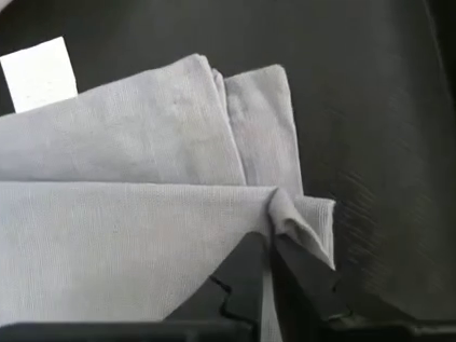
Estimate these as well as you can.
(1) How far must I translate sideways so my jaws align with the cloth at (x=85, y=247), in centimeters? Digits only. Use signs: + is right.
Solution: -6.0
